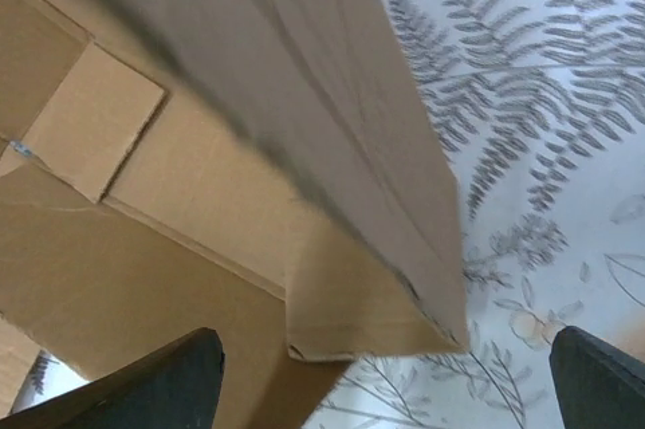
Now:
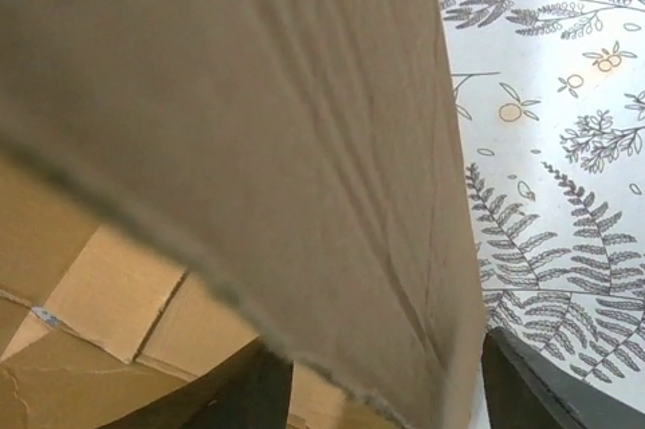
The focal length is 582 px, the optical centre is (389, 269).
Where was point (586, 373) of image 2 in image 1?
[563, 149]
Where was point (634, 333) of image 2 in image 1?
[614, 101]
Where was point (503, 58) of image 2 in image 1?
out of view
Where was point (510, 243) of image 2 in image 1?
[478, 24]
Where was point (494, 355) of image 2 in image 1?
on the gripper
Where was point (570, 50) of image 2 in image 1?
out of view
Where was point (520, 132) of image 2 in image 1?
out of view
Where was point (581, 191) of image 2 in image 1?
out of view
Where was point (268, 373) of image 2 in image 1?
on the gripper
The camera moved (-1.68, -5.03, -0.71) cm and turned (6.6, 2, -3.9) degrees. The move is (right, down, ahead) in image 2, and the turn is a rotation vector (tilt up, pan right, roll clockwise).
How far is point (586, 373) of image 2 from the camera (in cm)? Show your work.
Same point in image 1: (563, 149)
Lens distortion: small
Without the rotation = (563, 149) rotated by (-6.6, -2, 3.9) degrees = (544, 229)
Disparity in y = 229 - 373 = -144 px
Pixels from centre = 229 - 269 = -40 px
Depth = (focal length * move down - pixels from centre * move ahead) / disparity = (582 * (-5.03) - (-40) * (-0.71)) / (-144) = (-2927.46 - 28.4) / (-144) = -2955.86 / (-144) = 20.5 cm
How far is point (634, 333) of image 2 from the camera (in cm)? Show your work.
Same point in image 1: (614, 101)
Lens distortion: small
Without the rotation = (614, 101) rotated by (-6.6, -2, 3.9) degrees = (594, 187)
Disparity in y = 187 - 333 = -146 px
Pixels from centre = 187 - 269 = -82 px
Depth = (focal length * move down - pixels from centre * move ahead) / disparity = (582 * (-5.03) - (-82) * (-0.71)) / (-146) = (-2927.46 - 58.22) / (-146) = -2985.68 / (-146) = 20.4 cm
